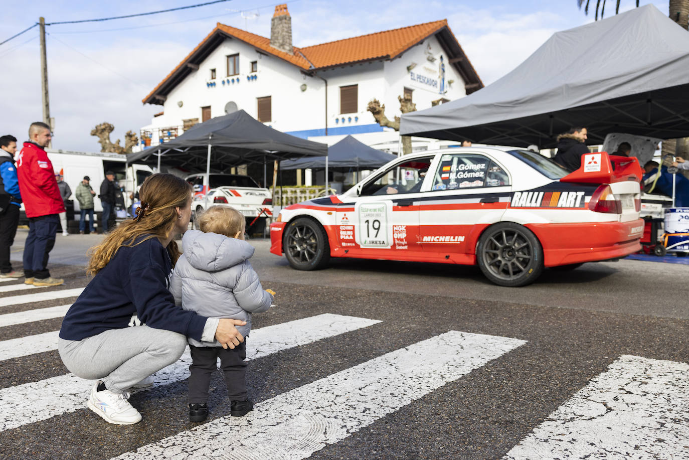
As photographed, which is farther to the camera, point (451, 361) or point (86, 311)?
point (451, 361)

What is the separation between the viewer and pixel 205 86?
3441cm

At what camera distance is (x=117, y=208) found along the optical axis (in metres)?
17.9

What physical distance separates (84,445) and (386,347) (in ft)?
6.57

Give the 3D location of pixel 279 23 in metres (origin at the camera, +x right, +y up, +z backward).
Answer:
(-3.68, 11.72, -31.86)

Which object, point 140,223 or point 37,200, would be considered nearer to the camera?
point 140,223

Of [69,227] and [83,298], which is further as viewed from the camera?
[69,227]

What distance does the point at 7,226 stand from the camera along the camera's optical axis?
707 cm

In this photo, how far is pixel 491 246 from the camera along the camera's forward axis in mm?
6312

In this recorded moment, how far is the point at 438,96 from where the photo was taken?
3216 cm

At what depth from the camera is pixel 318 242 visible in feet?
24.9

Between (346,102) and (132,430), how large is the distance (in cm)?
2751

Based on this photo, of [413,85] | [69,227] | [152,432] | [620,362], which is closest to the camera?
[152,432]

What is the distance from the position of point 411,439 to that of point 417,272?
5.21m

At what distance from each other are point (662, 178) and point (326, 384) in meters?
9.24

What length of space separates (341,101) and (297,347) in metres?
26.4

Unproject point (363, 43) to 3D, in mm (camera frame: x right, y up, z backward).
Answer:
(1091, 10539, -31734)

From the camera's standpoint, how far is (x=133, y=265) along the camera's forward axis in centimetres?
243

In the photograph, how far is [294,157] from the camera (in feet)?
54.1

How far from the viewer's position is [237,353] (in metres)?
2.52

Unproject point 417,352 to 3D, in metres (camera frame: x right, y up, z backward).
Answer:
(0.47, -0.80, -3.64)

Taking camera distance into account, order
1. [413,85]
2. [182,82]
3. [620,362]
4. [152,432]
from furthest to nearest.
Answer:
[182,82], [413,85], [620,362], [152,432]

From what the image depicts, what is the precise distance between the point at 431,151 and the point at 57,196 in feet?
14.6
